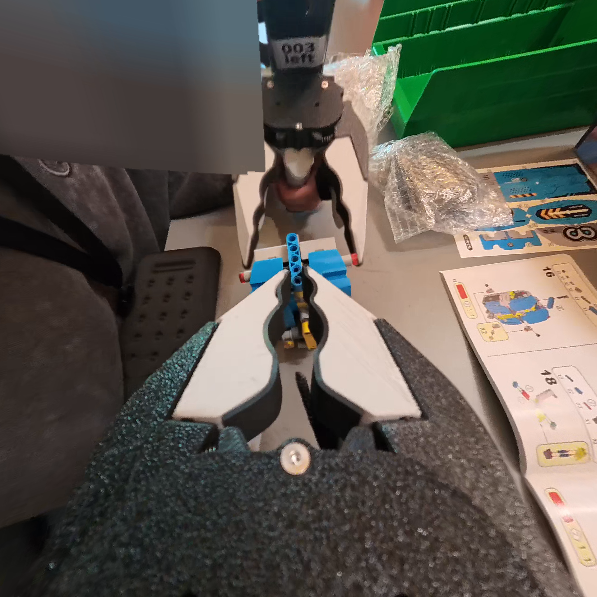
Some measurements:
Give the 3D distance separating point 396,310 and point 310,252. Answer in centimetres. Roughly 13.9 cm
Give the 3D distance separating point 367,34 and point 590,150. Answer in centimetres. Roughly 45.8 cm
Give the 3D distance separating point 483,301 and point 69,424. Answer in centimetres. Roughly 37.2 cm
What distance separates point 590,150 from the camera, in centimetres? Roughly 29.6 cm
